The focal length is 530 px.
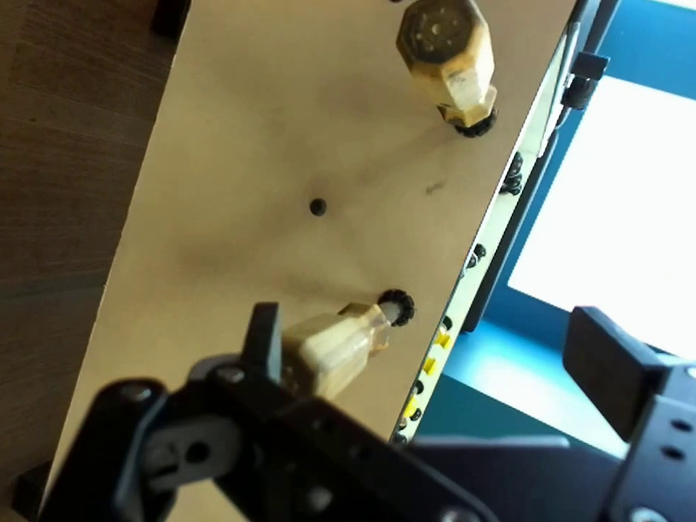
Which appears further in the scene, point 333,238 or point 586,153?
point 586,153

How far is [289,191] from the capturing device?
1.409 feet

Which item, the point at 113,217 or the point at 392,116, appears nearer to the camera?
the point at 392,116

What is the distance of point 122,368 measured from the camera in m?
0.493

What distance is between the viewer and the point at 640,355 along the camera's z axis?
5.11 inches

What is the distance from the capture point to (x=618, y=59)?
10.921 feet

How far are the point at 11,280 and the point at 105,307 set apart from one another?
0.813 m

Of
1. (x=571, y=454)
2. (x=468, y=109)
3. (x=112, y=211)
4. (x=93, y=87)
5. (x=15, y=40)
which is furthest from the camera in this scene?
(x=112, y=211)

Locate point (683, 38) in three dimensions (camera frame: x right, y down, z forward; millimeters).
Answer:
(1926, -1281, 3177)

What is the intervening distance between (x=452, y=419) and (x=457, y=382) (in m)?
0.164

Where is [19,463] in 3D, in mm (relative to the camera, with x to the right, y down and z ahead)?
(-887, 548, 1395)

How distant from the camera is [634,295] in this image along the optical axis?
342.9cm

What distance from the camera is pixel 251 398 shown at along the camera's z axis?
0.345 feet

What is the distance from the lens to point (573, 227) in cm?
354.5

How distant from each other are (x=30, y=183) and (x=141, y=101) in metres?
0.340

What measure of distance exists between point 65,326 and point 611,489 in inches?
58.74

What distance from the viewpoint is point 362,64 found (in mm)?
405
